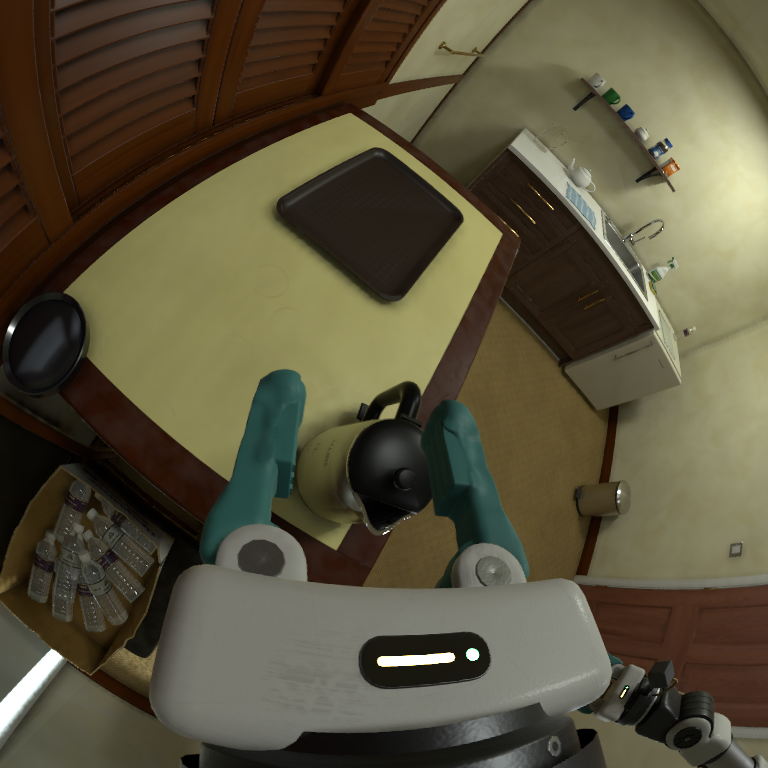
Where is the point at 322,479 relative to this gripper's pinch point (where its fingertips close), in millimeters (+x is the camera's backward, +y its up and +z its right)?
(-271, -104, -67)

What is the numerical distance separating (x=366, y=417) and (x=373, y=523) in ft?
0.601

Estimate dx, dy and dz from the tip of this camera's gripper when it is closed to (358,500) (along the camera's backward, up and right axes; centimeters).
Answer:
(-21.7, -11.1, -2.0)

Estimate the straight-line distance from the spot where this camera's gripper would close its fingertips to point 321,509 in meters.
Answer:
0.357

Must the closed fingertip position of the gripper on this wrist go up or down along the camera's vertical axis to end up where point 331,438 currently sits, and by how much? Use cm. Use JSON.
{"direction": "down", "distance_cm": 5.8}

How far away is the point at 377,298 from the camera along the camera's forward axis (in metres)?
0.661

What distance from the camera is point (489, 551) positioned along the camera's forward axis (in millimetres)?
71

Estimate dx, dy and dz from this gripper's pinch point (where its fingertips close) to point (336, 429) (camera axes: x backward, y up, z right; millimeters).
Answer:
(-330, -51, -57)

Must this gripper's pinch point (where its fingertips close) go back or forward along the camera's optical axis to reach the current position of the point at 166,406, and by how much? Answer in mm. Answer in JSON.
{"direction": "forward", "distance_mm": 309}

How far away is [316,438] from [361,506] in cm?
16.6

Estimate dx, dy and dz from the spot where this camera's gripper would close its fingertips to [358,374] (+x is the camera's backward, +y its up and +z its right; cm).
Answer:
(-47.2, 2.7, -3.8)

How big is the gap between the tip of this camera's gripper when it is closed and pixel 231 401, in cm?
42.4

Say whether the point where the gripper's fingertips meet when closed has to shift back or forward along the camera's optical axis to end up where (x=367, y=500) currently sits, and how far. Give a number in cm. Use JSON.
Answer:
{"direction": "forward", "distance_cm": 39.9}

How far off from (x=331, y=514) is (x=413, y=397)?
0.187 meters

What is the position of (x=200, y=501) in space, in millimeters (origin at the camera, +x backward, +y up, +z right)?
(-419, -168, -262)

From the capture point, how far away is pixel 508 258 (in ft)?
3.069

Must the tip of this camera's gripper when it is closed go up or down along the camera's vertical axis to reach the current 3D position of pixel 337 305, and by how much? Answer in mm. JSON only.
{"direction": "up", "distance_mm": 155}

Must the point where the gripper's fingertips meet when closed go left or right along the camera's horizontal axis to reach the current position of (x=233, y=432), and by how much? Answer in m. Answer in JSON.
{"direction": "left", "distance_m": 0.218}

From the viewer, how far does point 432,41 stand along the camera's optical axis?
866 mm

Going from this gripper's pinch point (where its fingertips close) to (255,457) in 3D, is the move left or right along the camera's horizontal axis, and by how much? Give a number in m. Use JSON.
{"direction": "left", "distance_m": 0.026}
